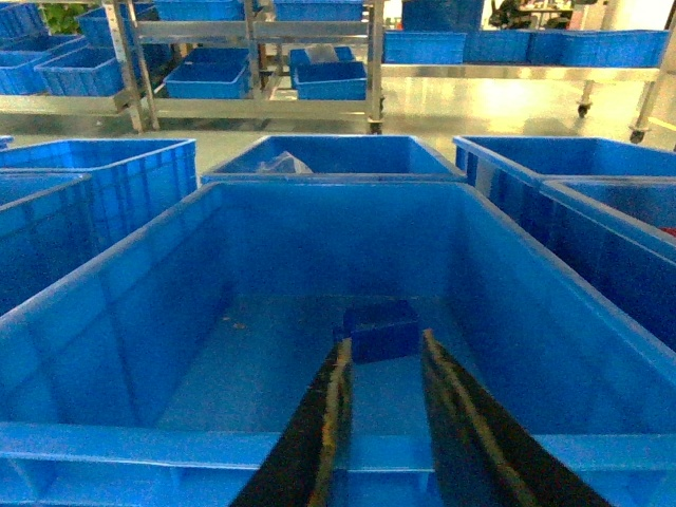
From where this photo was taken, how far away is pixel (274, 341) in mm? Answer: 474
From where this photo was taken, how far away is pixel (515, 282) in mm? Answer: 327
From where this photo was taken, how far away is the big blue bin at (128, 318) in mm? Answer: 305
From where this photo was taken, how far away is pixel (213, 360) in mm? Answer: 442
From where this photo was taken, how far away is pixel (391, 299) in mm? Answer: 550
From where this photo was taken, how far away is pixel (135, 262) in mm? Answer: 318
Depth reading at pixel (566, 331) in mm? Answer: 250
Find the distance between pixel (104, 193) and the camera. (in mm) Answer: 611
